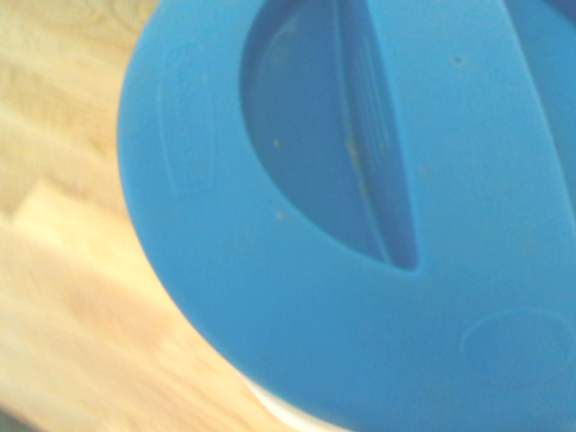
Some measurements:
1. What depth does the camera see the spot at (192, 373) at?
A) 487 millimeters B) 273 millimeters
A) 487 millimeters
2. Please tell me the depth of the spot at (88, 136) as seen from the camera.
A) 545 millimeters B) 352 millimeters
A) 545 millimeters
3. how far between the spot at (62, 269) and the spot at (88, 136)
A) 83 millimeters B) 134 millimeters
B) 134 millimeters
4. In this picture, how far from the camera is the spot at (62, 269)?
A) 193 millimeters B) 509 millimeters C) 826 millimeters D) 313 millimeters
B) 509 millimeters
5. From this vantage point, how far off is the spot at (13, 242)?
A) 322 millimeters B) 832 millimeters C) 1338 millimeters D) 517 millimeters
D) 517 millimeters
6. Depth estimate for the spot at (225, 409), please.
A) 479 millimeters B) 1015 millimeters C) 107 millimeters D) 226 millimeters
A) 479 millimeters
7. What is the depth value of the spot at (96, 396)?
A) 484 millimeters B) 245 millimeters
A) 484 millimeters
